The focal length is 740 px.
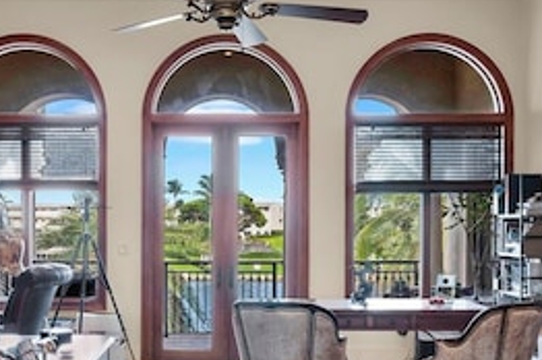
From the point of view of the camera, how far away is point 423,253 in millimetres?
7838

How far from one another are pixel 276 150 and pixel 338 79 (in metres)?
0.94

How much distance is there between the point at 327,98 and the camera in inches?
300

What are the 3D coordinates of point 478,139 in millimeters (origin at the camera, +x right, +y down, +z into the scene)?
(2129, -400, 7870)

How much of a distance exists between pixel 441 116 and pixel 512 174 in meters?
0.95

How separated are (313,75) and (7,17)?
3.15 meters

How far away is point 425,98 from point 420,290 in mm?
2009

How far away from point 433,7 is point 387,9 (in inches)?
18.4

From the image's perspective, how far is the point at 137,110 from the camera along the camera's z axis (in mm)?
7457

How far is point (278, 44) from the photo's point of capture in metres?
7.58

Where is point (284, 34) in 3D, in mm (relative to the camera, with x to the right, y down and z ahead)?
(118, -1456, 7604)

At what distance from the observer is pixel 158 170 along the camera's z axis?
24.8 ft

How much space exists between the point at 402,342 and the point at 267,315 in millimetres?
3072

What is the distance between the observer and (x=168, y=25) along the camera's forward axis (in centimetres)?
739

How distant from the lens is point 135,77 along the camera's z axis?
748 centimetres

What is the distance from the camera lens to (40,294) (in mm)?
5474

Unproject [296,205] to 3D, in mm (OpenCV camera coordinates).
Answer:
(252, 276, 7640)

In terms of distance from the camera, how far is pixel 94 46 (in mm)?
7461
